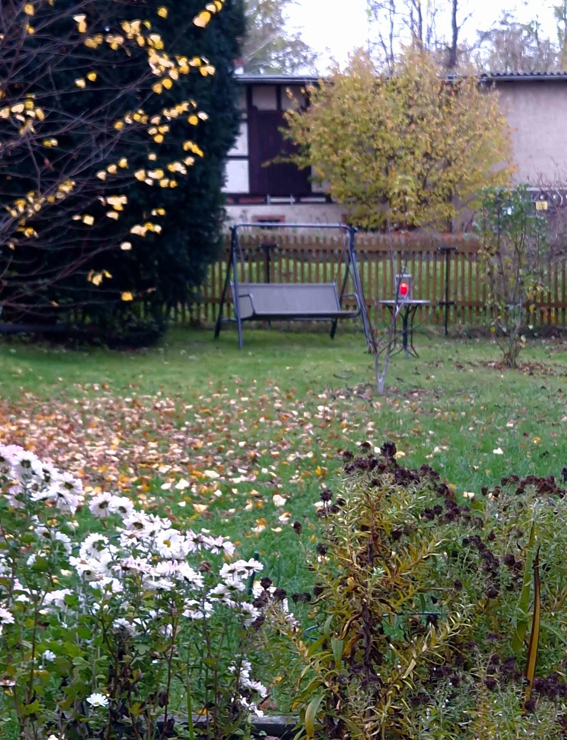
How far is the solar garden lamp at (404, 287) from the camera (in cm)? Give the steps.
Opposite edges: (403, 273), (403, 302)
Actual size: about 38.2 cm
Apparent size = 302 - 273 = 29 px
Focal length: about 890 px
Depth = focal length * actual size / apparent size = 890 * 38.2 / 29 = 1172.3 cm
